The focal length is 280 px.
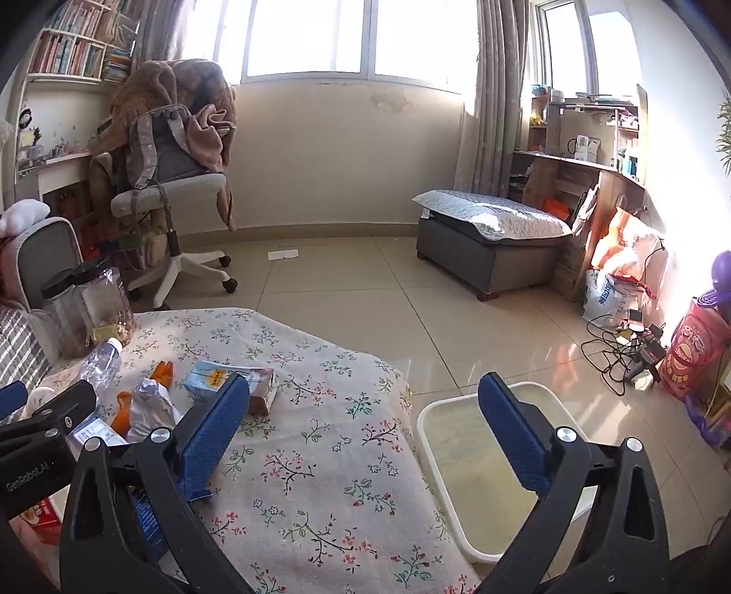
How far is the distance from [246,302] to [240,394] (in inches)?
40.53

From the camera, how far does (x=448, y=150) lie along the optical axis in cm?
164.4

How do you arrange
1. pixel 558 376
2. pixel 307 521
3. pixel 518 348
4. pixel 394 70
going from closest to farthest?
1. pixel 307 521
2. pixel 558 376
3. pixel 518 348
4. pixel 394 70

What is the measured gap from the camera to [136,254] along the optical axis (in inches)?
49.96

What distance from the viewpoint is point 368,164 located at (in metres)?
1.634

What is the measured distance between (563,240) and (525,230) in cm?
33.9

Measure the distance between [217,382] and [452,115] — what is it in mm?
1950

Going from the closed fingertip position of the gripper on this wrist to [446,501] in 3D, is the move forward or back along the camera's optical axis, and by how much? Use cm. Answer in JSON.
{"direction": "forward", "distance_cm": 8.3}

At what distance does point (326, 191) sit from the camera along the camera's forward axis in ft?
5.518

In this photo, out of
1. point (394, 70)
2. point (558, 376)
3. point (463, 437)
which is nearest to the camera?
point (463, 437)

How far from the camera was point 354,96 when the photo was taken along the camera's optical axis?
1.400 metres

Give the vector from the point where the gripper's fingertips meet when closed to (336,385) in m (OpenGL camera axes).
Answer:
(-0.039, -0.075, -0.220)

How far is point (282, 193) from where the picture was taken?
5.381 ft

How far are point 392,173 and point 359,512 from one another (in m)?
1.794

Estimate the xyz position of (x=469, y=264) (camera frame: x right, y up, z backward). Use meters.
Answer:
(0.444, 0.144, -1.143)

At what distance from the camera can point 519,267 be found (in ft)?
3.581

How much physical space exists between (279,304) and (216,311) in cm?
55.5

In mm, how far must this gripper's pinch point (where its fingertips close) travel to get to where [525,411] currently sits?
73

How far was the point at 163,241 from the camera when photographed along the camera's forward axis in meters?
1.422

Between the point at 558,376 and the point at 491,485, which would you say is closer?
the point at 491,485

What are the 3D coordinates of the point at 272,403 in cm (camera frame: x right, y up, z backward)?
(-11.5, -13.0, -31.9)

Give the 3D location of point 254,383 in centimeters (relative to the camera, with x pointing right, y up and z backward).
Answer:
(-13.1, -9.9, -30.3)

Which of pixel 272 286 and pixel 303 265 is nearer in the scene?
pixel 272 286

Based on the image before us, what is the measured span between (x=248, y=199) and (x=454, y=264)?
130.2cm

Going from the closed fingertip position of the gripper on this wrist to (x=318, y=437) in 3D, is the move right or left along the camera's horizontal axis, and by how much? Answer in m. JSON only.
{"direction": "left", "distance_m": 0.052}

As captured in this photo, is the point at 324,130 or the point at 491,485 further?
the point at 324,130

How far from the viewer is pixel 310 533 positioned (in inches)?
7.06
